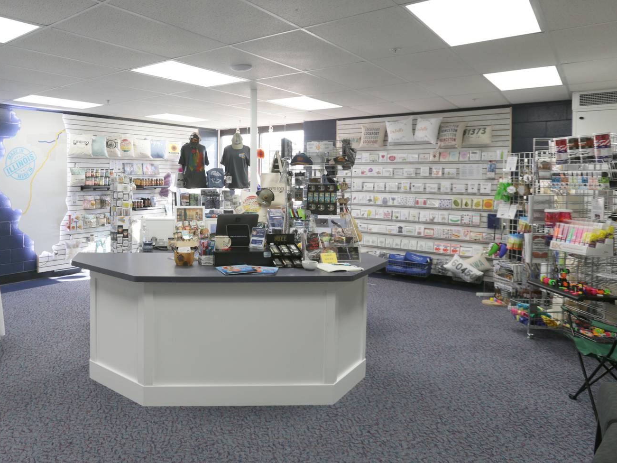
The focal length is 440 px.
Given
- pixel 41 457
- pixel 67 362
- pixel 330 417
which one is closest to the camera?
pixel 41 457

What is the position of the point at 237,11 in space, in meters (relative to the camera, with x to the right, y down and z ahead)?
(-0.52, -1.61, 3.21)

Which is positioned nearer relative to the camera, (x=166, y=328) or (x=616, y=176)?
(x=166, y=328)

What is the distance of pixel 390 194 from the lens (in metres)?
8.03

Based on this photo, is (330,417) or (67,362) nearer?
(330,417)

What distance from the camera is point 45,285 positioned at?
693 centimetres

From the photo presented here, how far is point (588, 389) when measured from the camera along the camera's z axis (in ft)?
10.6

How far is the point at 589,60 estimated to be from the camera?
4.38 m

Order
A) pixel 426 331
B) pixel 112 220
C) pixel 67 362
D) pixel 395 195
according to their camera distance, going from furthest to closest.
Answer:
pixel 395 195 > pixel 112 220 > pixel 426 331 > pixel 67 362

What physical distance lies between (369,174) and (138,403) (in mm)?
5973

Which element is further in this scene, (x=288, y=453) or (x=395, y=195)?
(x=395, y=195)

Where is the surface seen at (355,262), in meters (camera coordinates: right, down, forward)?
(0.38, 0.25, 3.54)

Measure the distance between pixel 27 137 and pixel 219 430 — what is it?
21.8 feet

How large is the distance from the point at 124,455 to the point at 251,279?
50.8 inches

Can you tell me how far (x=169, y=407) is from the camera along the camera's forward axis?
126 inches

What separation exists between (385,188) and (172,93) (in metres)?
3.96

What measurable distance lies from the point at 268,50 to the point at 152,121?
586cm

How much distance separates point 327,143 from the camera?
3996 mm

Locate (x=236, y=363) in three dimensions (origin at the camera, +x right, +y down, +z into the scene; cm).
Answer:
(-52, 96, 321)

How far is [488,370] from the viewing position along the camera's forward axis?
13.0ft

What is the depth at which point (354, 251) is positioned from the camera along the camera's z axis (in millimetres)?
3577

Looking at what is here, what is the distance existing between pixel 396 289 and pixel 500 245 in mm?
1679

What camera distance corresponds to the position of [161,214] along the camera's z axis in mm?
9514
